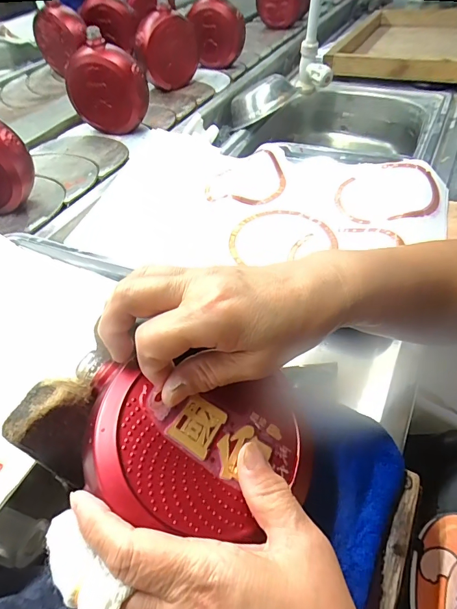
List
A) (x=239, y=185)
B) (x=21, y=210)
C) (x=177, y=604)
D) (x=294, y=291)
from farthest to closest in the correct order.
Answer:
(x=239, y=185) > (x=21, y=210) > (x=294, y=291) > (x=177, y=604)

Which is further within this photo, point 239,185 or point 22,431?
point 239,185

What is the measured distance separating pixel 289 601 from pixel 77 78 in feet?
2.522

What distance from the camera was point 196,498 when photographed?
0.200 meters

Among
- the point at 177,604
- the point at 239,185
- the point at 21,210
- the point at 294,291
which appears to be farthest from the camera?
the point at 239,185

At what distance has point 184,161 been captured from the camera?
73.3 centimetres

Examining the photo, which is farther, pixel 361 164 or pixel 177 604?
pixel 361 164

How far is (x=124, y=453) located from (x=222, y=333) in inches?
3.33

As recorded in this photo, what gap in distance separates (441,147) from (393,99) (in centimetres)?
30.6

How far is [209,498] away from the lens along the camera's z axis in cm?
20.2

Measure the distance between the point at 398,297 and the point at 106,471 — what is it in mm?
210

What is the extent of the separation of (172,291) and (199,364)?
0.044m

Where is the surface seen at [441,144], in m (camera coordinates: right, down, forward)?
(0.365, -0.274, 0.648)

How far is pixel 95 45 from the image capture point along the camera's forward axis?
636 millimetres

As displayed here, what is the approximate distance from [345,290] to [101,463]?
0.165 metres

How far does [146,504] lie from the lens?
192 millimetres

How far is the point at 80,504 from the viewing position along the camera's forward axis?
18.8cm

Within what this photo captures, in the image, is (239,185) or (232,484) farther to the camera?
(239,185)

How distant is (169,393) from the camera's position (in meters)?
0.210

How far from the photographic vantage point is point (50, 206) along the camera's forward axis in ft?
1.877

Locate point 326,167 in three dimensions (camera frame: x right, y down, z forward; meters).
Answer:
(0.162, -0.226, 0.627)

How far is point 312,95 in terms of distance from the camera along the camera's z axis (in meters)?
0.880

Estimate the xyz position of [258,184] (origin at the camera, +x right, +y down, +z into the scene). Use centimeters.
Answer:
(5.3, -21.5, 67.5)
